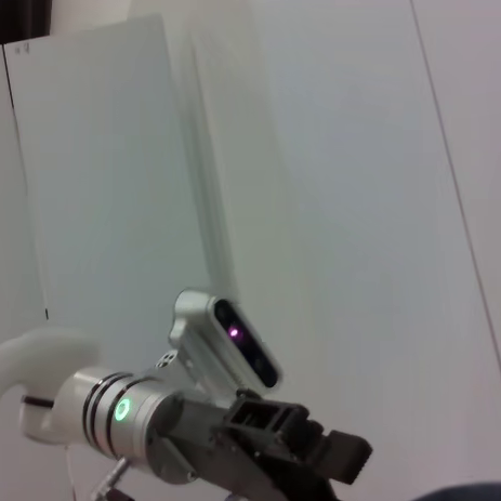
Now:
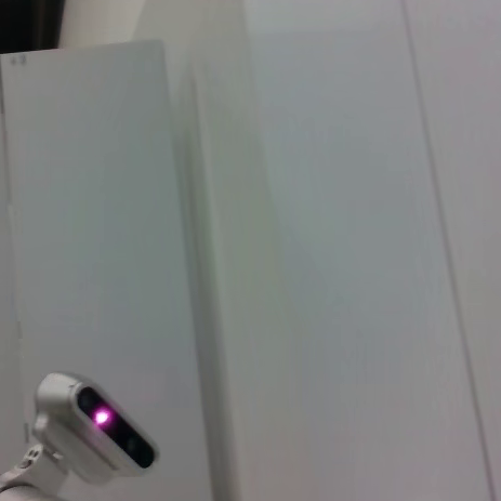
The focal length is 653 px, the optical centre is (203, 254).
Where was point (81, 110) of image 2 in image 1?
[87, 91]
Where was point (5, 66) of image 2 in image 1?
[10, 55]
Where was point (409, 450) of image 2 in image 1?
[431, 372]
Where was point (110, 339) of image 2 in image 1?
[136, 308]
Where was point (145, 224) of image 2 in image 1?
[159, 196]
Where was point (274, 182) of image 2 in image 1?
[283, 141]
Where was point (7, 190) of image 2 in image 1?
[23, 174]
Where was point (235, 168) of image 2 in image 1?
[242, 132]
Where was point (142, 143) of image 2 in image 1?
[148, 118]
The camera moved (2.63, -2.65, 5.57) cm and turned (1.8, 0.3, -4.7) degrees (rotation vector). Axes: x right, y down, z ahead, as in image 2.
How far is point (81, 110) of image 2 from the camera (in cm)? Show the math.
Match in image 1: (87, 91)
Lens distortion: small
Corrected for the turn = (87, 91) rotated by (-1.8, -0.3, 4.7) degrees = (97, 103)
Shift in x = 97 - 81 = 16 px
Pixels from centre = 97 - 203 = -106 px
Depth = (focal length * move right - pixels from centre * move ahead) / shift = (653 * 2.63 - (-106) * 5.57) / 16 = (1717.39 - (-590.42)) / 16 = 2307.81 / 16 = 144.2 cm
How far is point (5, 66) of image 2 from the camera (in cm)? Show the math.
Match in image 1: (10, 55)
Lens distortion: small
Corrected for the turn = (10, 55) rotated by (-1.8, -0.3, 4.7) degrees = (24, 62)
Shift in x = 24 - 5 = 19 px
Pixels from centre = 24 - 203 = -179 px
Depth = (focal length * move right - pixels from centre * move ahead) / shift = (653 * 2.63 - (-179) * 5.57) / 19 = (1717.39 - (-997.03)) / 19 = 2714.42 / 19 = 142.9 cm
